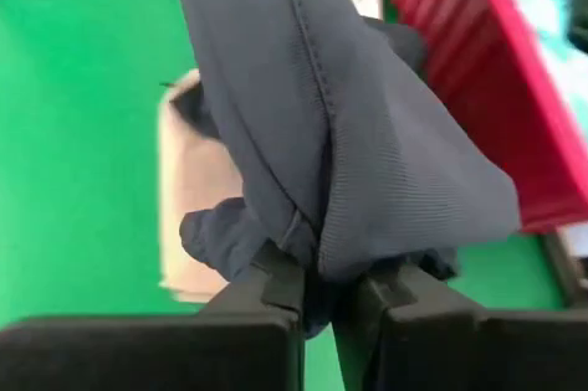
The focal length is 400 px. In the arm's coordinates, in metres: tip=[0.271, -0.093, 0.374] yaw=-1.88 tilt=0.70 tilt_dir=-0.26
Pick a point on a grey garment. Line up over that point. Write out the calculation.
Grey garment: at (374, 186)
Spot straight below the gripper: (307, 236)
Offset right in the picture ≈ 0.012 m
Offset up in the picture ≈ 0.005 m
Picture right, in the arm's axes = (cos(yaw), sin(yaw)) = (cos(-1.88), sin(-1.88)) = (-0.304, -0.953)
Picture up, in the arm's axes = (-sin(yaw), cos(yaw)) = (0.953, -0.304)
Move = offset right × picture right + offset up × picture up = 0.012 × (-0.304, -0.953) + 0.005 × (0.953, -0.304) = (0.001, -0.013) m
New position = tip + move = (0.271, -0.093) + (0.001, -0.013) = (0.272, -0.106) m
Distance to move = √(0.001² + (-0.013)²) = 0.013 m
Lined up to begin with (within 0.02 m)? 0.013 < 0.02, so yes
